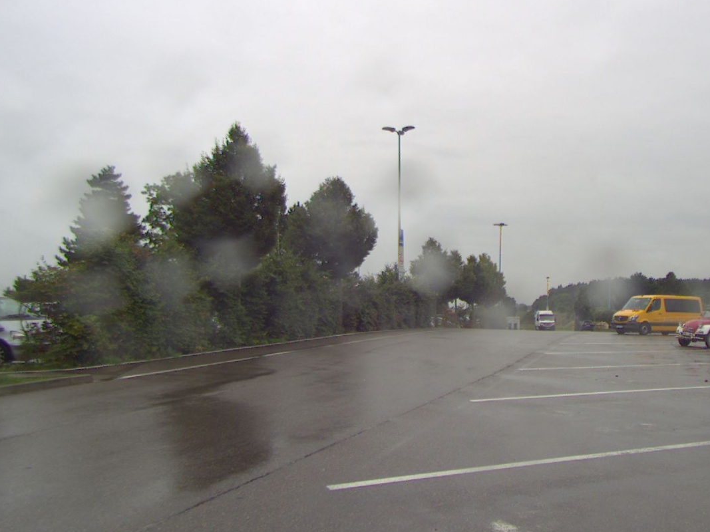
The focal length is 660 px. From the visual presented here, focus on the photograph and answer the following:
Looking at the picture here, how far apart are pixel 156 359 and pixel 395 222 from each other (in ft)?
69.5

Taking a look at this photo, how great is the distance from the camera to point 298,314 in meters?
23.4

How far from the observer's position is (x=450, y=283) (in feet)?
150

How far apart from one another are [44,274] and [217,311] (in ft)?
23.6

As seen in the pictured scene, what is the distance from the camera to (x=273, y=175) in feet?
68.7

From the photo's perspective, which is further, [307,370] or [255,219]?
[255,219]

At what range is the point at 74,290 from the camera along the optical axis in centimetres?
1440

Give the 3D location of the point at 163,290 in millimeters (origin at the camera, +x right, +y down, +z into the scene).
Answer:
(-4661, 594, 16558)

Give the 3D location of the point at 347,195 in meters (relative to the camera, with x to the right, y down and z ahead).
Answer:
(-0.31, -2.87, 28.35)

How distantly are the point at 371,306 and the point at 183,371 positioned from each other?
13.5 m

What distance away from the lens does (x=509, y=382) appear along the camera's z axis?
37.3 feet

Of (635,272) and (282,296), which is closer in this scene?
(282,296)

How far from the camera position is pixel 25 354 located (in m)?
13.8

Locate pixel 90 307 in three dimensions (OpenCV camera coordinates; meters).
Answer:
(-5.64, 0.88, 14.60)

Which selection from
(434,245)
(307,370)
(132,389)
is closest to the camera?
(307,370)

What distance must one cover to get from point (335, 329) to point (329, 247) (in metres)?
3.21

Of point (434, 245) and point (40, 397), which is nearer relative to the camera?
point (40, 397)

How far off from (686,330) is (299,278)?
47.1ft

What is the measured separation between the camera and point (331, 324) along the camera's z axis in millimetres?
25644

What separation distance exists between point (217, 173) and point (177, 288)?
444 centimetres

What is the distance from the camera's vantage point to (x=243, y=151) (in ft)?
67.6

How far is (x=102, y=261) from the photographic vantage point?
15136 mm

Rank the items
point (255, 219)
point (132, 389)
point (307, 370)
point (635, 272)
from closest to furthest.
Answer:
point (307, 370) → point (132, 389) → point (255, 219) → point (635, 272)
